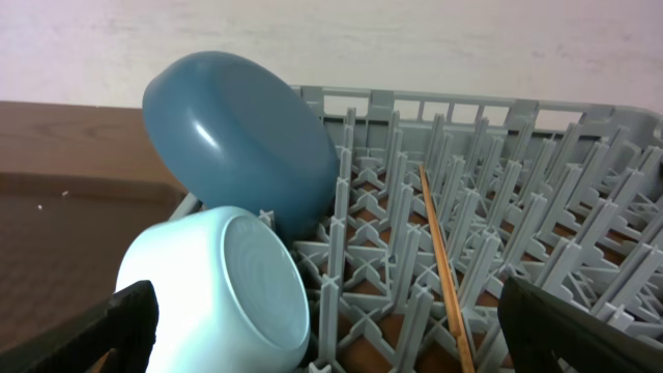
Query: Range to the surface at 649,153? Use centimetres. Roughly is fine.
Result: Approximately 35 centimetres.
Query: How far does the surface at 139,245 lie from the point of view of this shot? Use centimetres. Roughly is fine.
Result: Approximately 17 centimetres.
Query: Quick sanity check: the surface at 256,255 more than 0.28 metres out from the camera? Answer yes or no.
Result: No.
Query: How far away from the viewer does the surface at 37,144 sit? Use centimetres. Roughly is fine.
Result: Approximately 51 centimetres.
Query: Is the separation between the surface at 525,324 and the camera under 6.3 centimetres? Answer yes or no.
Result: No.
